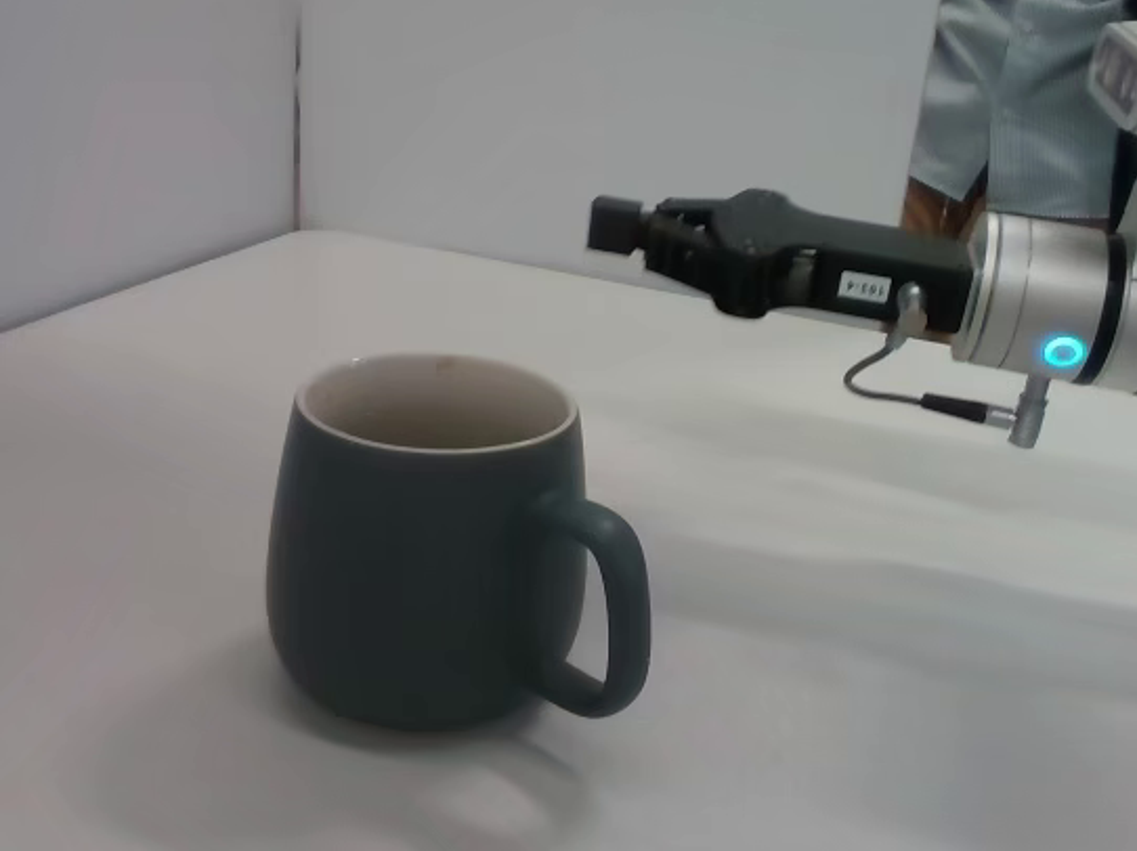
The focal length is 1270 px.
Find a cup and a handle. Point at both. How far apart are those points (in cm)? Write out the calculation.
Cup: at (435, 531), depth ≈ 33.9 cm
Handle: at (590, 525), depth ≈ 33.1 cm
Gap across the image ≈ 4.2 cm
Depth gap = 33.9 - 33.1 = 0.8 cm
Straight-line distance = √(gap across the image² + depth gap²) = √(4.2² + 0.8²) = 4.3 cm
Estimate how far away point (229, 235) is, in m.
0.782
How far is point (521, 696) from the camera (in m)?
0.371
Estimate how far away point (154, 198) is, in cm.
70.8
